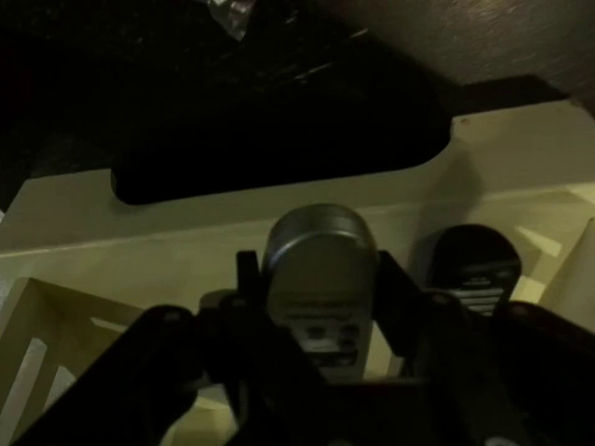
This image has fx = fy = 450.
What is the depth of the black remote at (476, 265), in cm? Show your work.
Actual span ≈ 5.2 cm
Endpoints: (435, 245), (515, 285)
Span in the image = sqrt((515 - 435)^2 + (285 - 245)^2) = 89 px
Distance from the camera = focal length * actual span / span in the image = 450 * 5.2 / 89 = 26.3 cm
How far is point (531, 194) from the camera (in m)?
0.260
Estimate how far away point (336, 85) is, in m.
0.312
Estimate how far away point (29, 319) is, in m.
0.334
